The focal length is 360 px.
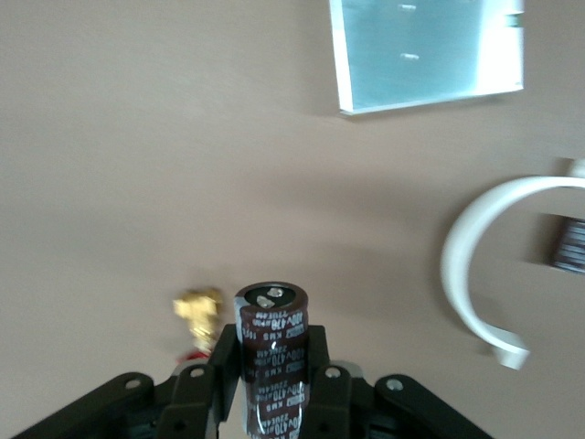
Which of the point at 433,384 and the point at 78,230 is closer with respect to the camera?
the point at 78,230

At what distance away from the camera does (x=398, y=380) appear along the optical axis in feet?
0.36

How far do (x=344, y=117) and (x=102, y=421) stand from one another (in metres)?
0.27

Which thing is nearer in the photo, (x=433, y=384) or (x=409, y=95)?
(x=409, y=95)

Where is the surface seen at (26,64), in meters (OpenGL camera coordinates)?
(-0.229, 0.135, -0.300)

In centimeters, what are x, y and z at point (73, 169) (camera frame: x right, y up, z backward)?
(-20.2, 4.9, -32.0)

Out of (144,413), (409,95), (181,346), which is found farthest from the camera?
(181,346)

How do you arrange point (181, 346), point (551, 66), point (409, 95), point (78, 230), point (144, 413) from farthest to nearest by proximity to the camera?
point (181, 346) > point (78, 230) > point (551, 66) > point (409, 95) > point (144, 413)

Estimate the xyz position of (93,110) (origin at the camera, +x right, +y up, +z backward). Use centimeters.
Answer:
(-17.7, 9.9, -30.8)

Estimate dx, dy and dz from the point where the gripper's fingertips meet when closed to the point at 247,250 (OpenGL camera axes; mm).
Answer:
(-35, 37, -171)

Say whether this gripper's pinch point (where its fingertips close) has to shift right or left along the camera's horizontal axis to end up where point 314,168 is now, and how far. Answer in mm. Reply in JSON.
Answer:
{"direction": "right", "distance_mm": 28}

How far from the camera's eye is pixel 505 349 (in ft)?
1.09

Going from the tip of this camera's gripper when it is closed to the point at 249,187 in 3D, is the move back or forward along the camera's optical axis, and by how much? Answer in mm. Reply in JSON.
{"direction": "forward", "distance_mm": 157}

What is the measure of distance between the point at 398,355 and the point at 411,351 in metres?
0.01

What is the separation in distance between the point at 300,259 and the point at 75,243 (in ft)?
0.71

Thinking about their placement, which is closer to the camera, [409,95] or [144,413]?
[144,413]

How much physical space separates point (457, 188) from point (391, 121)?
0.282 feet

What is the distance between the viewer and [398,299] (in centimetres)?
34.3

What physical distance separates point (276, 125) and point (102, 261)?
8.28 inches

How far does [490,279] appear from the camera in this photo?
337mm

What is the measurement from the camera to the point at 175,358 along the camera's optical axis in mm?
362

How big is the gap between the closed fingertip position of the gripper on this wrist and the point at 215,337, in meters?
0.21

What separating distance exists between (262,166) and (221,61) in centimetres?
9.4

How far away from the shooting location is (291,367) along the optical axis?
141 millimetres

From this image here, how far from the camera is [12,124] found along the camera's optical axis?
12.25 inches

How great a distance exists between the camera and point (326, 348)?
0.450 feet

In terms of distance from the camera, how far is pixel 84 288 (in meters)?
0.35
